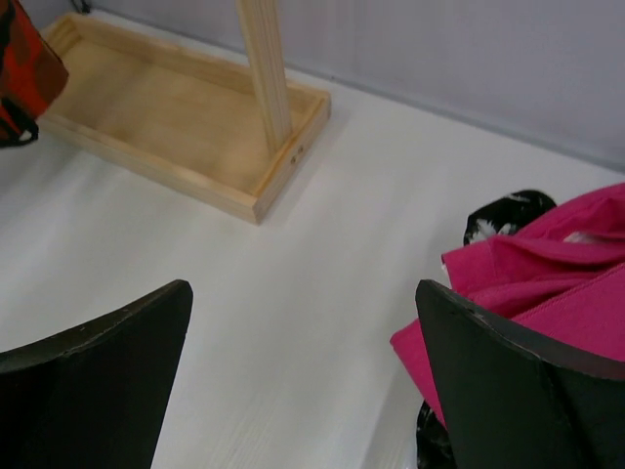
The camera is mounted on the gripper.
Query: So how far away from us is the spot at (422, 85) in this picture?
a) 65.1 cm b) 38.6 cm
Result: a
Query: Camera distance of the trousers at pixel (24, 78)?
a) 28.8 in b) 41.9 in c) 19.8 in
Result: c
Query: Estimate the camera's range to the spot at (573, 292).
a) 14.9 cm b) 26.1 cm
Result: b
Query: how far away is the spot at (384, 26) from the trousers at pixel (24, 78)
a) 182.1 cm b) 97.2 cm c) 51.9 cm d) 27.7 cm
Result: c
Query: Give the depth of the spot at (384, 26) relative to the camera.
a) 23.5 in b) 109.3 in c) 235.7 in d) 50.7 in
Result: a
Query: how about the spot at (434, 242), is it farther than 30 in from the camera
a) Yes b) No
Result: b
